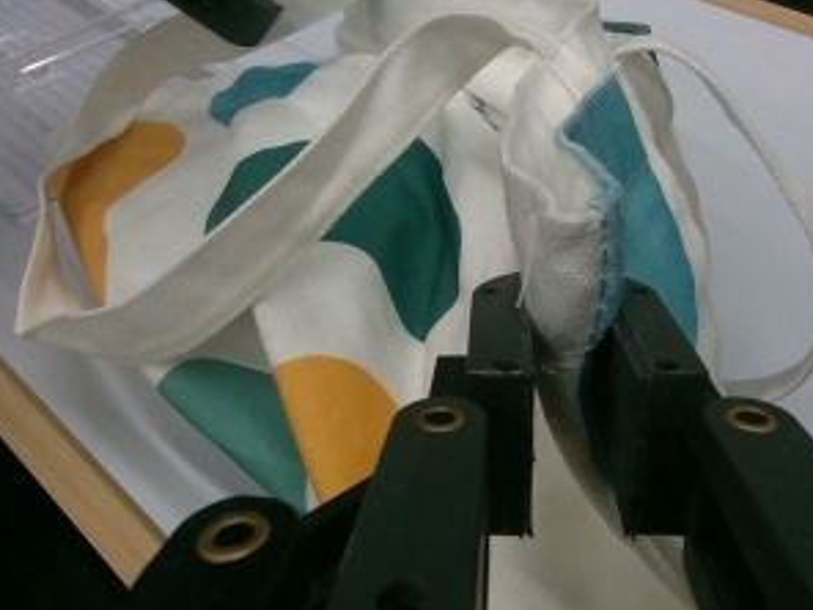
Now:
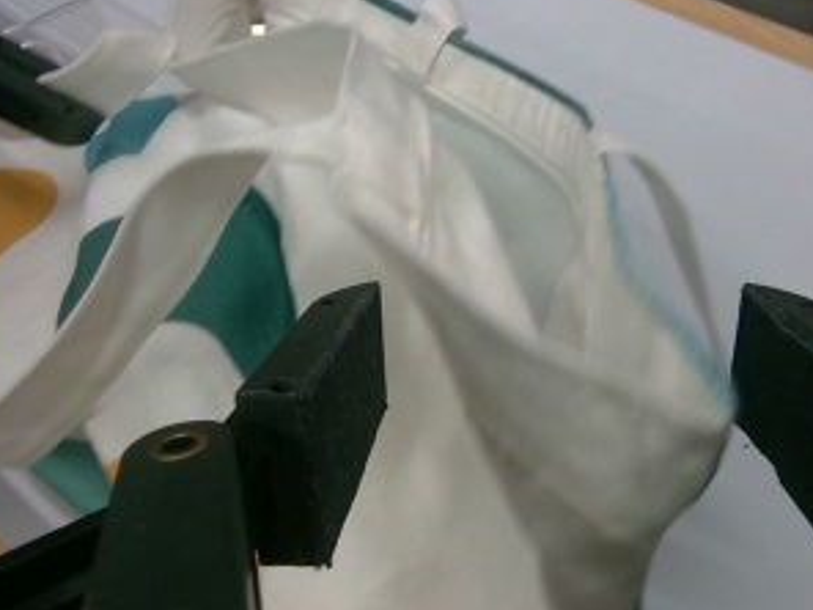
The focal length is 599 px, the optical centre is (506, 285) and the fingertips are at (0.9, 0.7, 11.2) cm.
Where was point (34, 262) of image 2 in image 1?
[169, 193]
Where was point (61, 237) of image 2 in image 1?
[197, 172]
